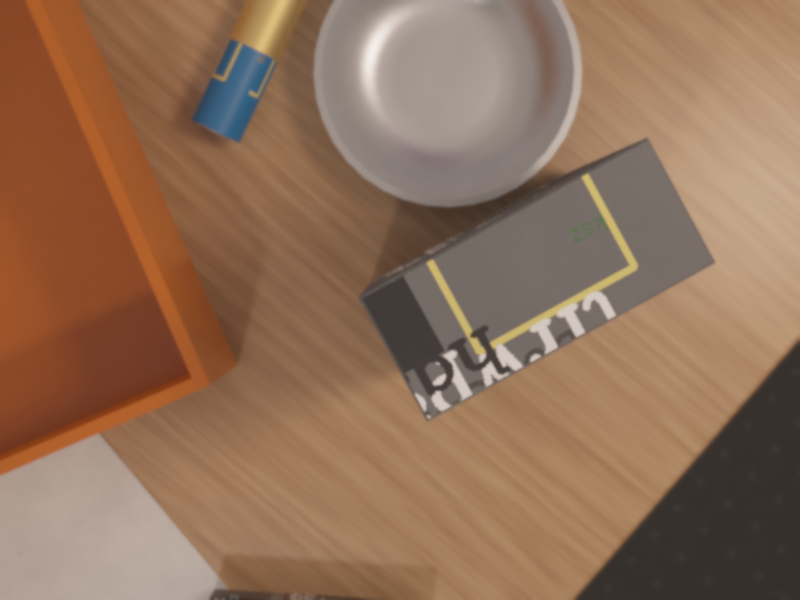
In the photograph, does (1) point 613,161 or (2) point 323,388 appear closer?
(1) point 613,161

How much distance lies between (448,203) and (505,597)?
164 millimetres

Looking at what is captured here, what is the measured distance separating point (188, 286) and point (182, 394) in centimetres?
5.6

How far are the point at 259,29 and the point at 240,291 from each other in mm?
105

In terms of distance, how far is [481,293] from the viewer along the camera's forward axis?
0.35 meters

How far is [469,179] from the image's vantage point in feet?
1.64

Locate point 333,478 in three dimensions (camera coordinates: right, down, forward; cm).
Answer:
(-2.7, 7.3, 51.8)

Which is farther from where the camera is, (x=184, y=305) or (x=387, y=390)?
(x=387, y=390)

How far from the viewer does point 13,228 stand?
509 millimetres

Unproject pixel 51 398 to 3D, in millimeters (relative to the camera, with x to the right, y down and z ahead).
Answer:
(-141, 40, 512)

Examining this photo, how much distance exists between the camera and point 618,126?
512mm

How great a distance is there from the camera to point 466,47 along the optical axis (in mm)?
506

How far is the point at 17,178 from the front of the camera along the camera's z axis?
508mm

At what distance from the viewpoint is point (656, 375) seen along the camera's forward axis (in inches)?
20.31

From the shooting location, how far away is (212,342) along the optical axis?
0.48m

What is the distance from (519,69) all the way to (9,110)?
205mm

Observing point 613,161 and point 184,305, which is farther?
point 184,305
